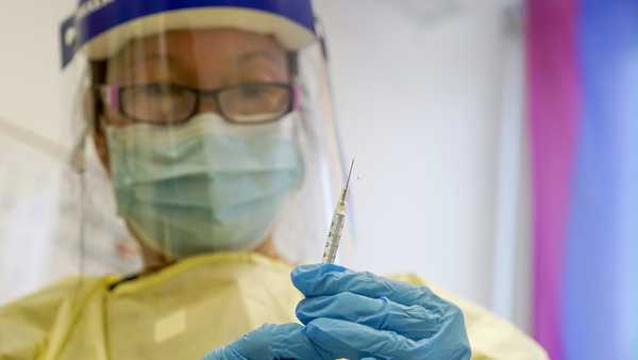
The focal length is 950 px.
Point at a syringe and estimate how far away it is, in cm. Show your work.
Pixel: (337, 224)
Opposite edges: (328, 263), (353, 159)
Apparent size = sqrt((353 - 328)**2 + (263 - 159)**2) = 107 px
Actual size ~ 5.8 cm
Distance from the camera = focal length * actual size / apparent size = 950 * 5.8 / 107 = 51.5 cm
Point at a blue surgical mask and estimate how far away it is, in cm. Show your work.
Pixel: (204, 181)
Opposite edges: (115, 187), (302, 175)
Apparent size = sqrt((302 - 115)**2 + (187 - 175)**2) = 187 px
Actual size ~ 13.0 cm
Distance from the camera = focal length * actual size / apparent size = 950 * 13.0 / 187 = 66.0 cm
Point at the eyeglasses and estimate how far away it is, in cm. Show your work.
Pixel: (190, 102)
Opposite edges: (101, 98), (292, 102)
Apparent size = sqrt((292 - 101)**2 + (102 - 98)**2) = 191 px
Actual size ~ 13.4 cm
Distance from the camera = focal length * actual size / apparent size = 950 * 13.4 / 191 = 66.6 cm
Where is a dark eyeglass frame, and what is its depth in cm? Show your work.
Pixel: (120, 91)
Opposite edges: (97, 97), (297, 101)
Apparent size = sqrt((297 - 97)**2 + (101 - 97)**2) = 200 px
Actual size ~ 14.4 cm
Distance from the camera = focal length * actual size / apparent size = 950 * 14.4 / 200 = 68.4 cm
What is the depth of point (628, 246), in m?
0.89
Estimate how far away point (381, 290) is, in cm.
49.9
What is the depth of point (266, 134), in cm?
66.7
